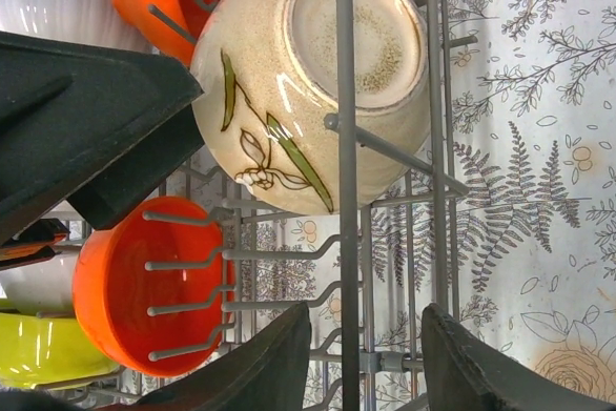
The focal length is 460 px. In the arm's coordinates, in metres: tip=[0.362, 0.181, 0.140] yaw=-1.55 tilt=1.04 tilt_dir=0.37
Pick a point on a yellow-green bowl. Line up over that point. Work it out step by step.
Yellow-green bowl: pixel (33, 351)
Spot straight below the gripper: (483, 302)
Gap right in the image ≈ -0.252 m
Gap up in the image ≈ -0.030 m
Image right, in the arm's axes = (cos(yaw), sin(yaw)) = (cos(-1.55), sin(-1.55)) = (0.021, -1.000)
Image up, in the arm's axes = (-sin(yaw), cos(yaw)) = (1.000, 0.021)
Move = gap right * image right + gap up * image up = -0.252 * (0.021, -1.000) + (-0.030) * (1.000, 0.021) = (-0.035, 0.251) m
Goal = tip + move = (0.362, 0.181) + (-0.035, 0.251) = (0.327, 0.432) m
Length of the move = sqrt((-0.035)^2 + 0.251^2) = 0.253 m
Lined up already (within 0.02 m)? 0.253 >= 0.02, so no
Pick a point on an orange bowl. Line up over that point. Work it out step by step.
Orange bowl: pixel (116, 289)
Spot straight below the gripper: (483, 302)
Gap right in the image ≈ -0.162 m
Gap up in the image ≈ 0.009 m
Image right, in the arm's axes = (cos(yaw), sin(yaw)) = (cos(-1.55), sin(-1.55)) = (0.021, -1.000)
Image up, in the arm's axes = (-sin(yaw), cos(yaw)) = (1.000, 0.021)
Move = gap right * image right + gap up * image up = -0.162 * (0.021, -1.000) + 0.009 * (1.000, 0.021) = (0.006, 0.162) m
Goal = tip + move = (0.362, 0.181) + (0.006, 0.162) = (0.368, 0.343) m
Length of the move = sqrt(0.006^2 + 0.162^2) = 0.162 m
Lined up already (within 0.02 m)? 0.162 >= 0.02, so no
